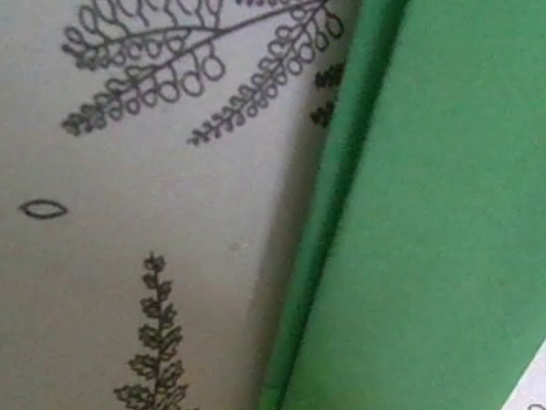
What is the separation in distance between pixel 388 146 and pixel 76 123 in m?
0.030

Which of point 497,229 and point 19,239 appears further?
point 497,229

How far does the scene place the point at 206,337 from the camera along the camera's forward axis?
0.070 metres

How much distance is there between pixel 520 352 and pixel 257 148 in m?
0.048

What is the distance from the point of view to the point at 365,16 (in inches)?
2.75

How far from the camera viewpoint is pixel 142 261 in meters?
0.066

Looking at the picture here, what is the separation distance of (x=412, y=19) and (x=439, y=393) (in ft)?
0.144

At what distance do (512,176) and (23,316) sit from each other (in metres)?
0.053

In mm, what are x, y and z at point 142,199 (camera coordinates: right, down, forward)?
(-11, 0, 64)

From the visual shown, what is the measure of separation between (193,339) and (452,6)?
41mm

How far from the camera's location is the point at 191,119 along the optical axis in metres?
0.065

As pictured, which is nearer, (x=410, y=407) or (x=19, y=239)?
(x=19, y=239)

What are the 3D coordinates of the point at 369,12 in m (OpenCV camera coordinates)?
(0.009, -0.018, 0.070)

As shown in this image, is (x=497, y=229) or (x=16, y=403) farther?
(x=497, y=229)

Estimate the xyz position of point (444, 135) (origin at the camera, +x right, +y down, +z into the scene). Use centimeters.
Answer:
(1.8, -0.7, 7.6)

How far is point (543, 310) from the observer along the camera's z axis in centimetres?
9.2

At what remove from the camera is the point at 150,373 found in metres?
0.068

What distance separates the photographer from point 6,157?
0.191 feet

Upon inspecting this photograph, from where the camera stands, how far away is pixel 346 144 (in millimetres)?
72

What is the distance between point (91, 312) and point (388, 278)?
31mm

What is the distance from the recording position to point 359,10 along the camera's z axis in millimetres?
70
